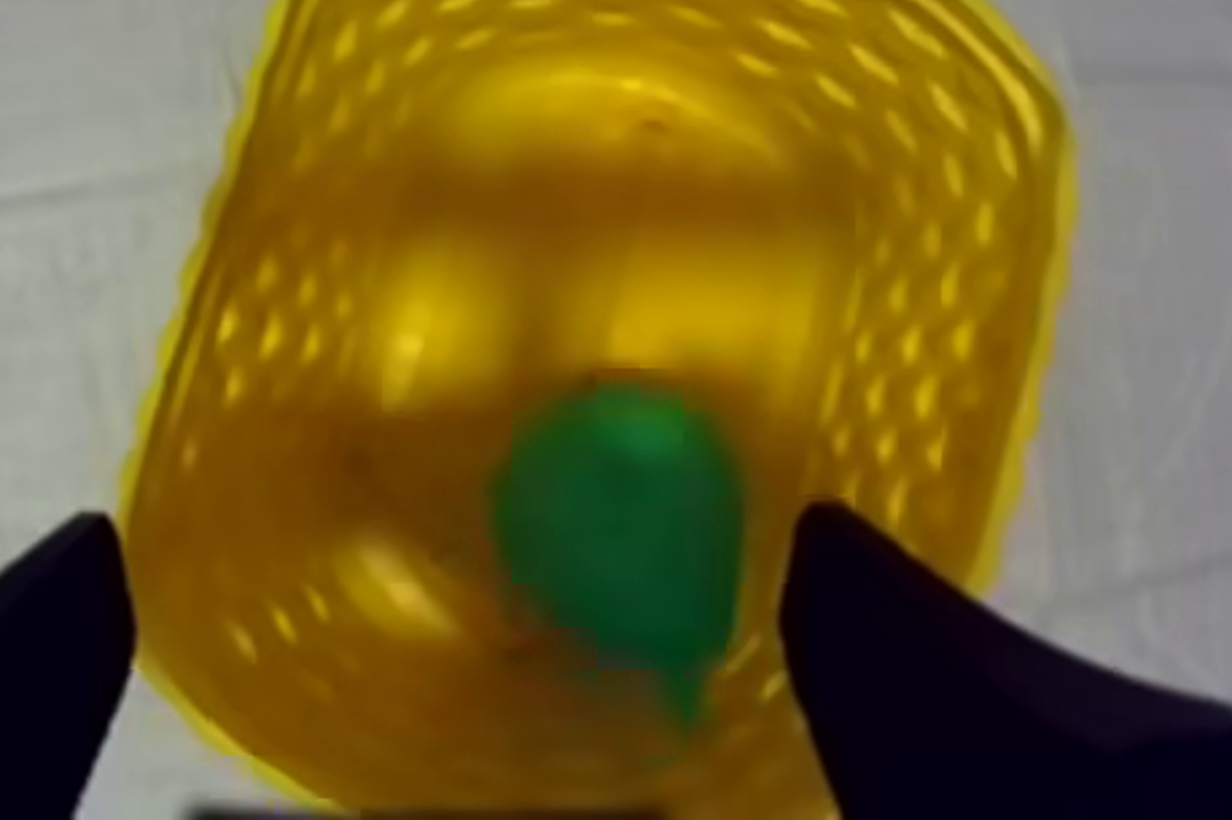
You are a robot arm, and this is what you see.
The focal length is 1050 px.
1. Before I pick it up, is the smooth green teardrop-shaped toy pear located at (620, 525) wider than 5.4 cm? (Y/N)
Y
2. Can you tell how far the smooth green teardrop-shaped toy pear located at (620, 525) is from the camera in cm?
24.6 cm
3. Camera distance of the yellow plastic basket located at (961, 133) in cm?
23.6 cm
